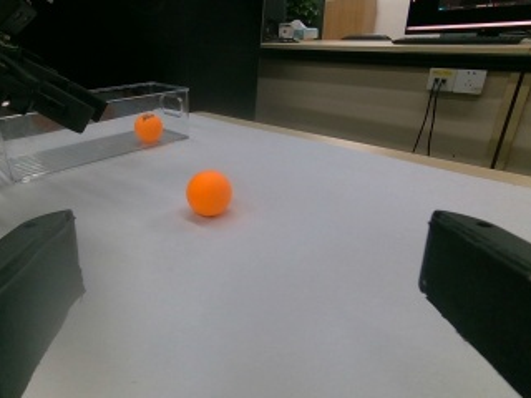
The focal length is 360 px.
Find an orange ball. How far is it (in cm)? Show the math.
Position in the image: (208, 189)
Edges: (209, 169), (209, 216)
Size in the image = 216 − 169 = 47 px
Actual size ≈ 3.9 cm
Depth = focal length × actual size ÷ size in the image = 360 × 3.9 ÷ 47 = 29.9 cm
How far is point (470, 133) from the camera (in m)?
1.317
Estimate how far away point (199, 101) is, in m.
1.028
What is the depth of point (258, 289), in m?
0.225
